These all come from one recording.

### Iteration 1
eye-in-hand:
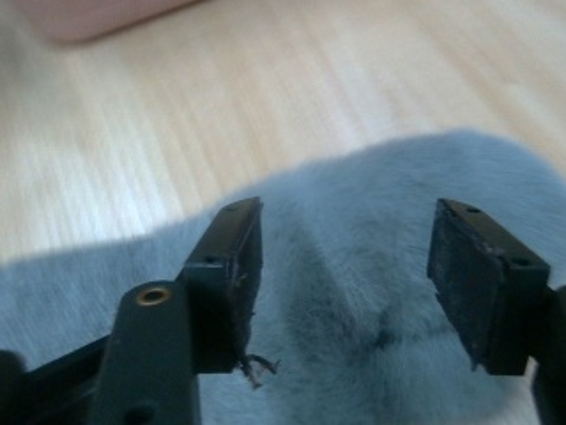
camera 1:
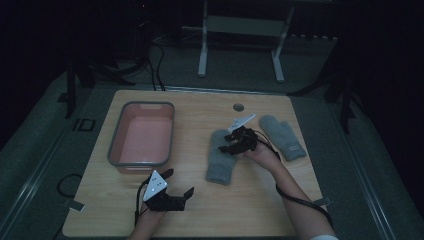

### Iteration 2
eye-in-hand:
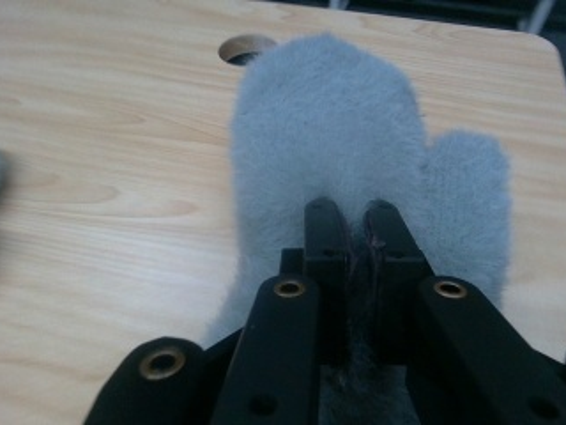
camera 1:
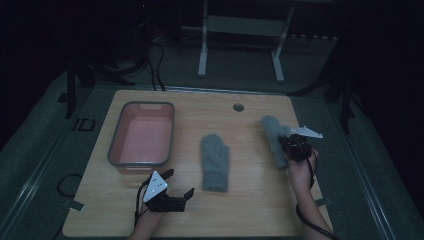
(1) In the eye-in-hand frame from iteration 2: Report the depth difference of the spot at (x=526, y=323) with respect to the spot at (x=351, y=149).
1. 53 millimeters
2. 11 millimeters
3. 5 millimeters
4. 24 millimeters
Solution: 1
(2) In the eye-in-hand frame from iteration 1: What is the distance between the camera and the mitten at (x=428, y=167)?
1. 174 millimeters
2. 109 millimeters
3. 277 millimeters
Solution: 1
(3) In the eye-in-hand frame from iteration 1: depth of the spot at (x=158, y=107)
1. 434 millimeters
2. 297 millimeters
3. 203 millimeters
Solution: 3
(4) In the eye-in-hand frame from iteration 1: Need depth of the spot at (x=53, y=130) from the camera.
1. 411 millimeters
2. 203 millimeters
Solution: 2
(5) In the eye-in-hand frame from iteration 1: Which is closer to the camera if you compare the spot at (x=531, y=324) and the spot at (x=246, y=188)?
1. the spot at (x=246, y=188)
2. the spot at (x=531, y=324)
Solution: 2
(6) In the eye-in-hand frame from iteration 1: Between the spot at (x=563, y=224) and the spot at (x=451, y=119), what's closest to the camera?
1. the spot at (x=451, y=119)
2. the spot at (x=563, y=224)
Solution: 2
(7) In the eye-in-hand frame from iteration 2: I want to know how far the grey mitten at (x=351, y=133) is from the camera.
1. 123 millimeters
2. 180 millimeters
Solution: 1
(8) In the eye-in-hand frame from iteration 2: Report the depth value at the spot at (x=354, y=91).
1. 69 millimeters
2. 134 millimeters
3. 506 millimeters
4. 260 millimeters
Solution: 2
